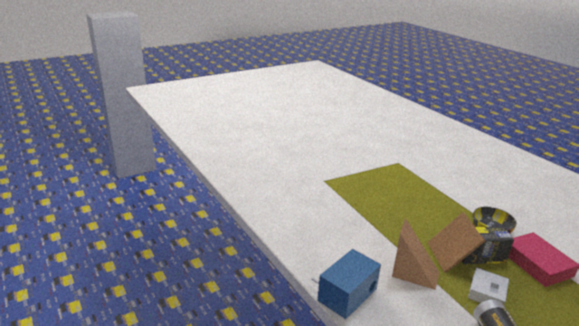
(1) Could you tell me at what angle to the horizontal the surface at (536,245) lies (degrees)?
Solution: 0
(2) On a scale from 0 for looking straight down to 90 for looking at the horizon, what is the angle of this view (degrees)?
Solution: 61
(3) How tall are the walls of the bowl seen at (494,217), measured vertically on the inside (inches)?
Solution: 1.0
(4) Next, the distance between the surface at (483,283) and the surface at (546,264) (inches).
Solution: 5.4
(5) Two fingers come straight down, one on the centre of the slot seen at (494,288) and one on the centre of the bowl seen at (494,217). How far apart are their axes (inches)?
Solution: 8.1
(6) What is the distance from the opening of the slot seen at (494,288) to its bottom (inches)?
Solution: 0.4
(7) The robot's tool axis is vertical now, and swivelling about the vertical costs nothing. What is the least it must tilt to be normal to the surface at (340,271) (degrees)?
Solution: 0
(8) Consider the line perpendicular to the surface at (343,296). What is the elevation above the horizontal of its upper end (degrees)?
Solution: 1
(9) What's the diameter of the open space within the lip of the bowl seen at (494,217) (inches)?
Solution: 3.2
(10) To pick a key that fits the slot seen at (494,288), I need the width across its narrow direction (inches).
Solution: 0.5
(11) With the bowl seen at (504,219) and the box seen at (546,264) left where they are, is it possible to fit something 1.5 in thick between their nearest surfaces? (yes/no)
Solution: no
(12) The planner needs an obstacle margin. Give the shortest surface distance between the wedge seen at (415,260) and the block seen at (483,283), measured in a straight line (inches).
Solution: 2.1
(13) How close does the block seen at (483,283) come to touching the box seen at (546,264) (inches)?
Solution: 2.7
